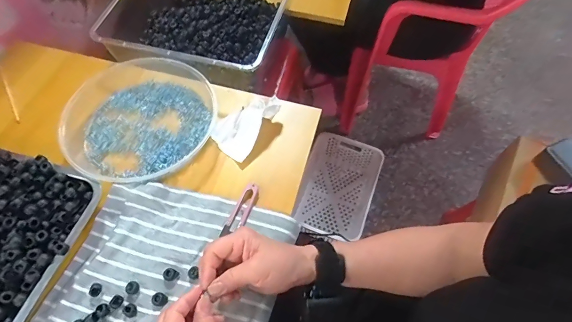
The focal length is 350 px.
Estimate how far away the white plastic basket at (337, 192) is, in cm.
106.6
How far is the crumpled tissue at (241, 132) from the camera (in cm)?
54.8
